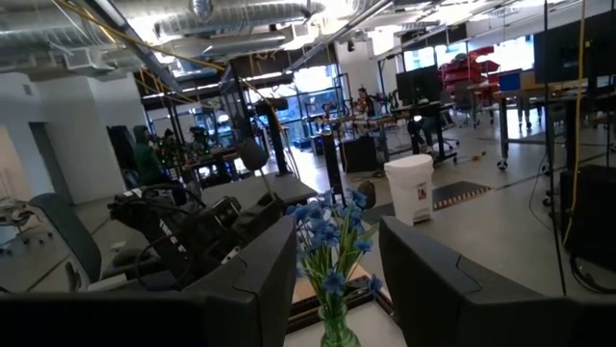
Which is nearer in depth, the point at (x=460, y=40) or the point at (x=600, y=171)?
Answer:
I'd say the point at (x=600, y=171).
For this image, determine the depth of the point at (x=478, y=244). Round it.
Answer:
2.4m, roughly.
The point at (x=344, y=269): less than 0.9m from camera? Yes or no?
Answer:
Yes
